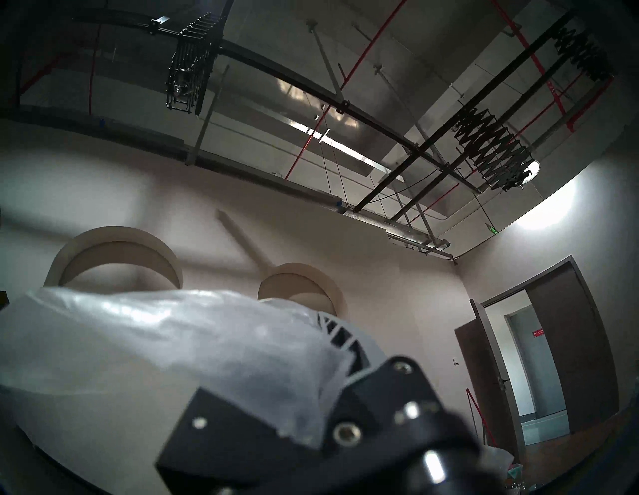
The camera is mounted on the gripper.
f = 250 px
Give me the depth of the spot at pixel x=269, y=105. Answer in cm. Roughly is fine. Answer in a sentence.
The spot at pixel x=269, y=105 has a depth from the camera of 386 centimetres.
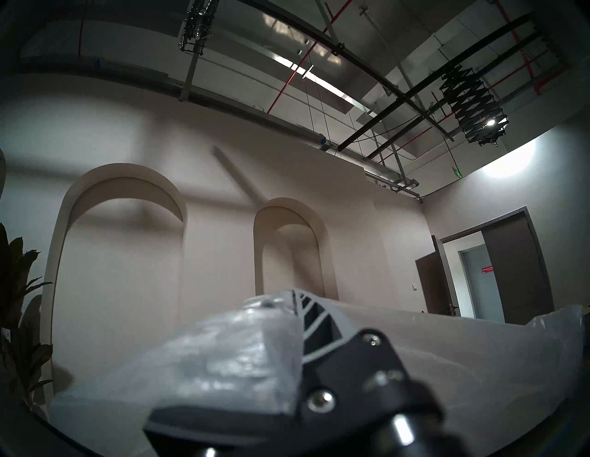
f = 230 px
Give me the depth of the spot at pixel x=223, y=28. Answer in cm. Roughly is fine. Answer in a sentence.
The spot at pixel x=223, y=28 has a depth from the camera of 290 centimetres.
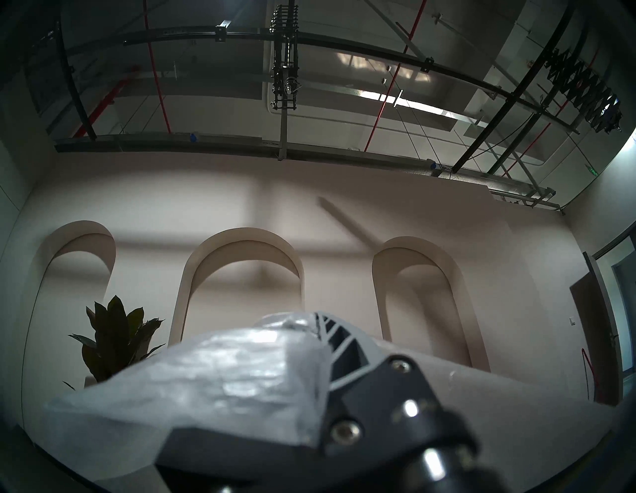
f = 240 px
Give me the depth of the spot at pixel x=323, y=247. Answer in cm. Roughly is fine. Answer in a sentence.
The spot at pixel x=323, y=247 has a depth from the camera of 179 centimetres.
